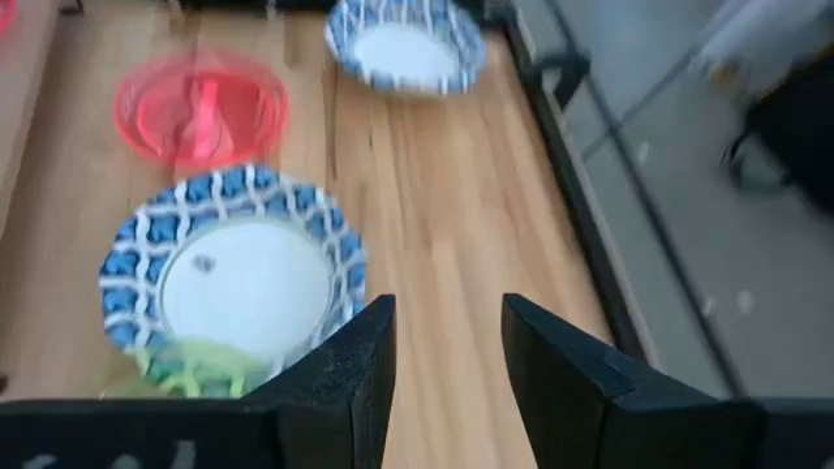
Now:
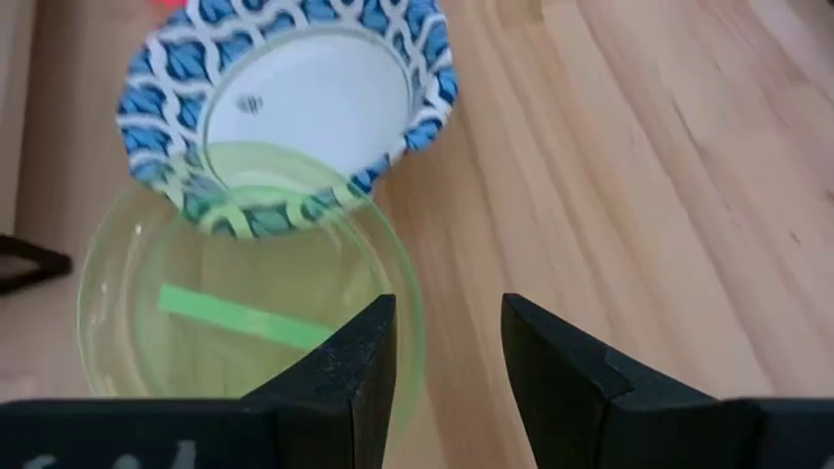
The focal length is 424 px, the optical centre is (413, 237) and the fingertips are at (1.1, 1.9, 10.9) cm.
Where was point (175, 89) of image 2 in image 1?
[149, 251]
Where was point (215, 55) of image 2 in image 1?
[186, 224]
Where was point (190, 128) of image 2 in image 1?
[153, 282]
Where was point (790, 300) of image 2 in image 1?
out of view
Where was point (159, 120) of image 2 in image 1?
[132, 279]
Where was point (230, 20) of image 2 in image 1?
[206, 202]
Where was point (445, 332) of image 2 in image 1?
out of view
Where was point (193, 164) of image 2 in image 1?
[151, 316]
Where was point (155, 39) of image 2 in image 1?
[145, 213]
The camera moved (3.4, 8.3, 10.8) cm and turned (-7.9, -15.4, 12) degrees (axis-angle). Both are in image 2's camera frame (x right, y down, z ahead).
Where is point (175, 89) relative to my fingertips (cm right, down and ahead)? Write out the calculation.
In image 1: (149, 251)
Lens distortion: small
Corrected for the turn = (149, 251) rotated by (7.9, 15.4, -12) degrees = (289, 232)
Disparity in y = 232 - 89 = 143 px
Pixels from centre = 232 - 237 = -5 px
Depth = (focal length * move down - pixels from centre * move ahead) / disparity = (424 * 8.3 - (-5) * 10.8) / 143 = (3519.2 - (-54)) / 143 = 3573.2 / 143 = 25.0 cm
Right of the camera: about -14.2 cm
Down from the camera: about -8.8 cm
Offset = (right, down, depth) - fingertips = (-14.2, -8.8, 25.0) - (1.1, 1.9, 10.9) = (-15.3, -10.7, 14.1) cm
Would closing now pinch that exact spot? no
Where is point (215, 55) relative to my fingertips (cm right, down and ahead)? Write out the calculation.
In image 1: (186, 224)
Lens distortion: small
Corrected for the turn = (186, 224) rotated by (7.9, 15.4, -12) degrees = (312, 201)
Disparity in y = 201 - 55 = 146 px
Pixels from centre = 201 - 237 = -36 px
Depth = (focal length * move down - pixels from centre * move ahead) / disparity = (424 * 8.3 - (-36) * 10.8) / 146 = (3519.2 - (-388.8)) / 146 = 3908 / 146 = 26.8 cm
Right of the camera = (x - centre x) * depth / focal length = (215 - 413) * 26.8 / 424 = -12.5 cm
Down from the camera = (y - centre y) * depth / focal length = (55 - 237) * 26.8 / 424 = -11.5 cm
Offset = (right, down, depth) - fingertips = (-12.5, -11.5, 26.8) - (1.1, 1.9, 10.9) = (-13.6, -13.4, 15.9) cm
Would closing now pinch that exact spot? no
